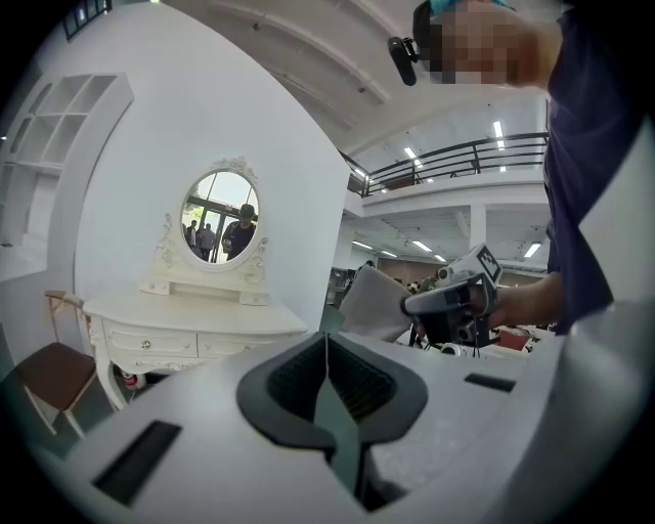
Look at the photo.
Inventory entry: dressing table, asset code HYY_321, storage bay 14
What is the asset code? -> The asset code is HYY_321.
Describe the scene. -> A fisheye view shows a bright indoor space with a white dressing table and mirror against a white wall, a chair to its left and empty shelves further left. On the right, a person in a dark top holds a grey and black device, with a railed upper level behind them. Dark gripper parts are in the foreground.
Quick check: how far is the point at 368,387 from the point located at 374,303 (cm)? No need to be exact. -> 13 centimeters
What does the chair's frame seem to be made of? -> The chair's frame seems to be made of wood.
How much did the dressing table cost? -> I can't tell the dressing table's price from the photo.
